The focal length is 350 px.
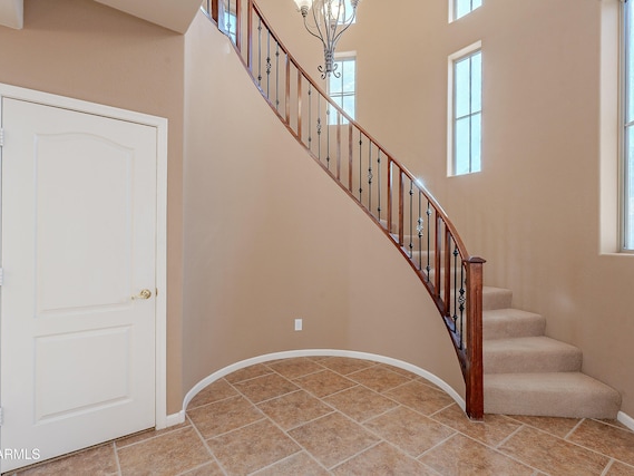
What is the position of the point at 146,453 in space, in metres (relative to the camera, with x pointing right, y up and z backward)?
(-1.06, -1.34, -2.17)

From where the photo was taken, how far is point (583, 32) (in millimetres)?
3042

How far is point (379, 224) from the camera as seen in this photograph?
369 cm

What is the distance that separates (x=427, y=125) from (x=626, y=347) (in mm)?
3308

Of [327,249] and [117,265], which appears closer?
[117,265]

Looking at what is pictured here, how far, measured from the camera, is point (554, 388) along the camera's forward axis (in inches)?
105

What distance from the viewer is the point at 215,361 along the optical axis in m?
3.28

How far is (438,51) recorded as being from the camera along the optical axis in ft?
15.2

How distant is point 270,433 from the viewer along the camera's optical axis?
7.89 ft

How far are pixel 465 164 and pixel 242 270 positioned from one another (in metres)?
3.10

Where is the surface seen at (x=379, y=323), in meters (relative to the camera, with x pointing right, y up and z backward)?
(0.68, -0.93, -3.77)

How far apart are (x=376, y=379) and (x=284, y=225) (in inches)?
71.5

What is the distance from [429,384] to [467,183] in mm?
2458

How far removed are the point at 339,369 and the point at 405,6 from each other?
4.98 metres

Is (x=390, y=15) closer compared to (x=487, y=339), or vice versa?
(x=487, y=339)

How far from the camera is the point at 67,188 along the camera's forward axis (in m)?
2.11

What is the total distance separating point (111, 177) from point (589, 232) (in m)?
3.71

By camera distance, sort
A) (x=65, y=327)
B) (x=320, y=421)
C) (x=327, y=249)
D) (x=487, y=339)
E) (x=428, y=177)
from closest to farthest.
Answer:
(x=65, y=327), (x=320, y=421), (x=487, y=339), (x=327, y=249), (x=428, y=177)

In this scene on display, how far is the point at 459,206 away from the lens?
443 centimetres

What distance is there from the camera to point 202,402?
2821 millimetres

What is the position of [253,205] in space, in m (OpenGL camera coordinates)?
(-0.66, 0.33, -3.59)

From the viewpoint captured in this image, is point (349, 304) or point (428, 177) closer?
point (349, 304)

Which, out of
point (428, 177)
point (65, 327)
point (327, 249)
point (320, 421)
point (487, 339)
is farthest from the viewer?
point (428, 177)
